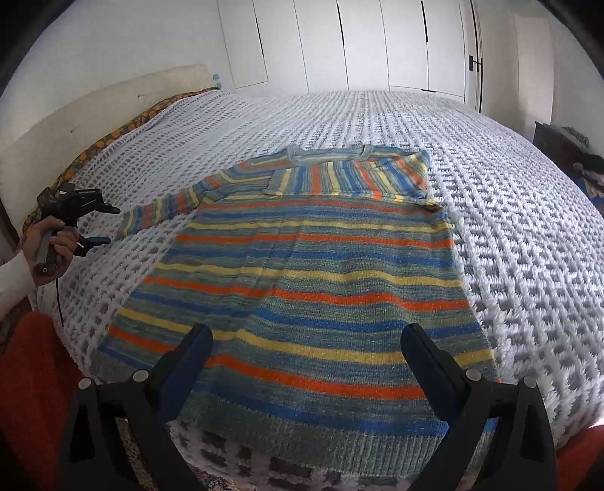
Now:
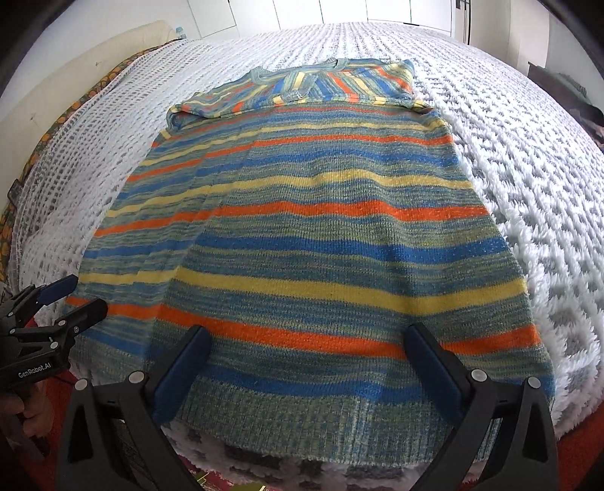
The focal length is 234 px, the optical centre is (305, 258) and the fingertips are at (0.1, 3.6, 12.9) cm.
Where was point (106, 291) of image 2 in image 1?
[161, 333]
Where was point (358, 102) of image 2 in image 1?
[381, 199]
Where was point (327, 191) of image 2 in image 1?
[354, 286]
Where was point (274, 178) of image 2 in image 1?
[315, 273]
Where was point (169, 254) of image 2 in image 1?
[230, 319]
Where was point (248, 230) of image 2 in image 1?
[296, 311]
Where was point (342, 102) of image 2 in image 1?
[368, 199]
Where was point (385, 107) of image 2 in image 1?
[402, 204]
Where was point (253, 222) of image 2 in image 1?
[300, 306]
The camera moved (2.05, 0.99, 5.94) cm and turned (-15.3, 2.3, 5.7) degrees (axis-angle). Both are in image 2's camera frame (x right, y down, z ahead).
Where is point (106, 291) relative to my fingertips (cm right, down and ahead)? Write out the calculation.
In image 1: (161, 333)
Lens distortion: too large to triangulate
Depth ~ 13.7 cm
Right of the camera ~ -16.3 cm
Down from the camera ~ 2.7 cm
From the fingertips = (right, down, depth) - fingertips = (-16.3, 2.7, 13.7) - (0.1, 3.6, 12.9) = (-16.4, -0.9, 0.8) cm
Would closing now pinch that exact spot? no
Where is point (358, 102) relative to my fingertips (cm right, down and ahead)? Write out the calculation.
In image 1: (381, 199)
Lens distortion: too large to triangulate
Depth ~ 22.2 cm
Right of the camera ~ 6.2 cm
Down from the camera ~ -18.2 cm
From the fingertips = (right, down, depth) - fingertips = (6.2, -18.2, 22.2) - (0.1, 3.6, 12.9) = (6.1, -21.8, 9.3) cm
Would closing now pinch that exact spot? no
